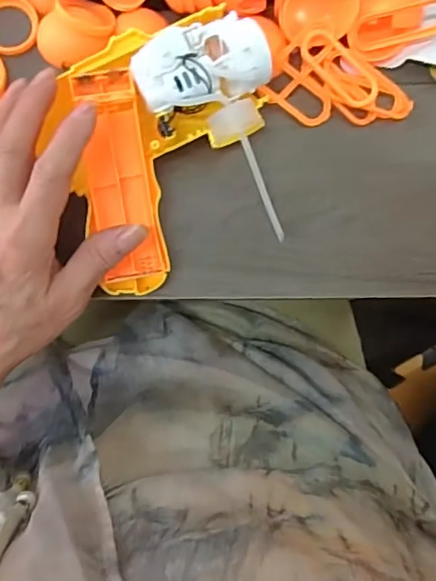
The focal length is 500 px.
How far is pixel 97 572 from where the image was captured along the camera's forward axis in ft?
0.63

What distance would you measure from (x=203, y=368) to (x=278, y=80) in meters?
0.19

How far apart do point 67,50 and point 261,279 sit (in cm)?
17.7

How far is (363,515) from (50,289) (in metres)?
0.19

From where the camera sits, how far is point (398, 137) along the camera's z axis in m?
0.33

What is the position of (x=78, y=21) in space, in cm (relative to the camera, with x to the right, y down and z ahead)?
(-8.1, -15.5, 29.2)

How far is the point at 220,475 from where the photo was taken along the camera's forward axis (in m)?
0.27

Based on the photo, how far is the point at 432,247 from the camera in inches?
12.71

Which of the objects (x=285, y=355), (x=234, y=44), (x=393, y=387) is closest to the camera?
(x=234, y=44)

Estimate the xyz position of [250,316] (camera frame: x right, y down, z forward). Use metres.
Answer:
(0.024, 0.020, 0.387)

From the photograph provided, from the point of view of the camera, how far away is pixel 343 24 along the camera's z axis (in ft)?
1.02

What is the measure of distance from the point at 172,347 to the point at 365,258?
0.483 feet

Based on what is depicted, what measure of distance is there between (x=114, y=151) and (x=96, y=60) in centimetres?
4.9

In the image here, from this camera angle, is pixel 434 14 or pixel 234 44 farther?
pixel 434 14

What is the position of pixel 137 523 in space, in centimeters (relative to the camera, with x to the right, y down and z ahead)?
(-3.7, 10.6, 22.2)

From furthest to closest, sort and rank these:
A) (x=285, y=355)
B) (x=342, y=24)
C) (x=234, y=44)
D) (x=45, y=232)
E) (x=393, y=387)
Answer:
1. (x=393, y=387)
2. (x=285, y=355)
3. (x=342, y=24)
4. (x=234, y=44)
5. (x=45, y=232)

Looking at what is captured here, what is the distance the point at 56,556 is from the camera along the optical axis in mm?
194

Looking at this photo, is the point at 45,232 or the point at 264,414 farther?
the point at 264,414

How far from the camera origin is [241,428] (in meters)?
0.32

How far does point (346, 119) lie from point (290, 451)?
0.21 metres

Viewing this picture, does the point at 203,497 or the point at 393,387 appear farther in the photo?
the point at 393,387

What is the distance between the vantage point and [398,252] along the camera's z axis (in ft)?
1.05

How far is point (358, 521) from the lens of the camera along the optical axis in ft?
0.81
